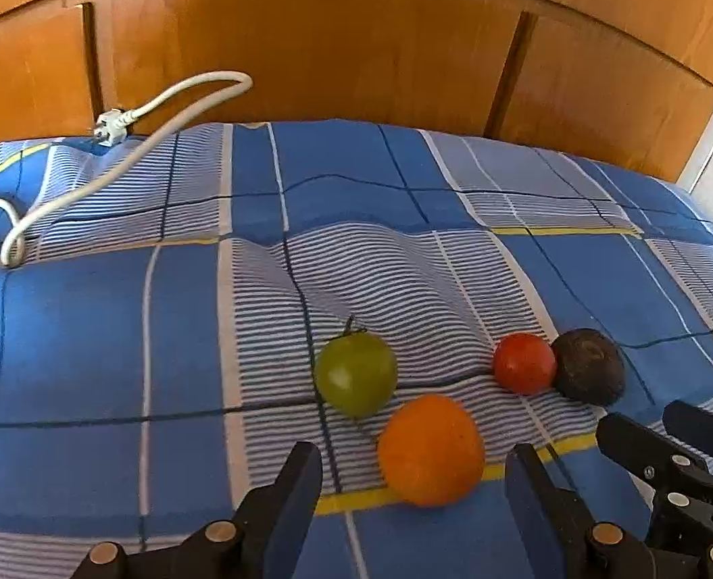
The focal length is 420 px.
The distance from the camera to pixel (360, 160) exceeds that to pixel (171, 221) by 2.3 in.
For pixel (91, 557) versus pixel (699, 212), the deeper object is pixel (699, 212).
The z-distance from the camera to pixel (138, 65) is 11.1 in.
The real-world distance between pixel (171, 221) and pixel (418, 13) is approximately 10.5 in.
